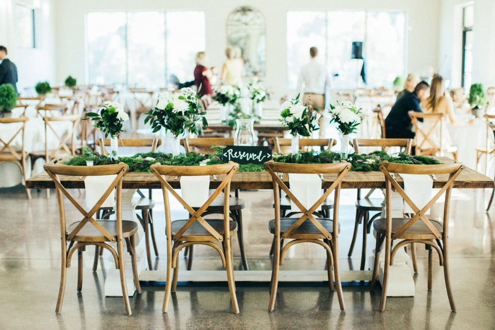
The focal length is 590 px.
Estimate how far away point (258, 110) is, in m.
6.664
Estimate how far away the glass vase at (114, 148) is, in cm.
385.0
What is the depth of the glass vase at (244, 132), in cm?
387.9
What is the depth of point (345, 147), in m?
3.904
